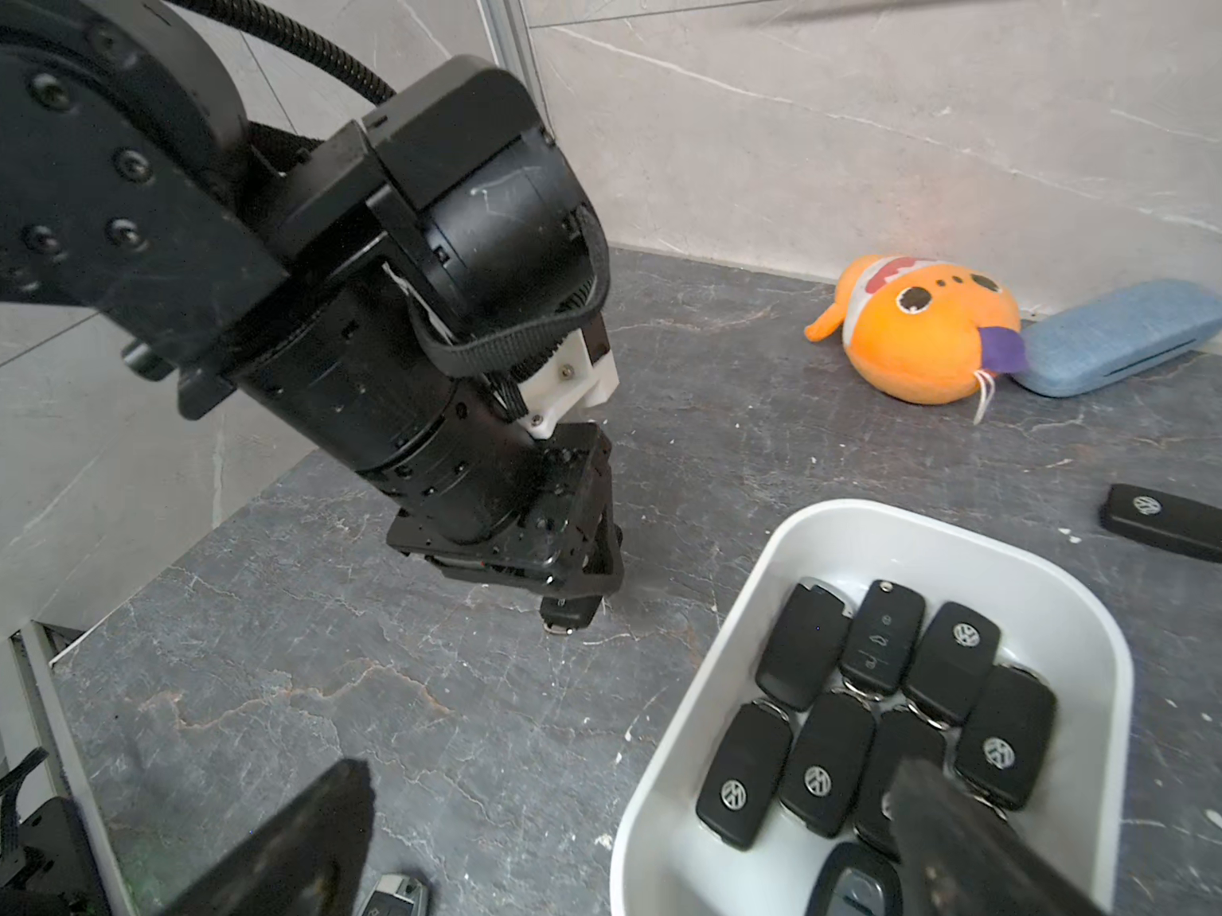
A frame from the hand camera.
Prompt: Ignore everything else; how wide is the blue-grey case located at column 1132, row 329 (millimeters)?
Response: 61 millimeters

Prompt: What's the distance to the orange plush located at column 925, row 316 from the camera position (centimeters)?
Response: It's 37.7 centimeters away.

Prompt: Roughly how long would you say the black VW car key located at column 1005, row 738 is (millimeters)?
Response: Roughly 65 millimeters.

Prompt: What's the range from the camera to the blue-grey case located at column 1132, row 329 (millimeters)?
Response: Roughly 394 millimeters.

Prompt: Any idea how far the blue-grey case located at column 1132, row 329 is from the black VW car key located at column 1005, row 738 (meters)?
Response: Roughly 0.314 meters.

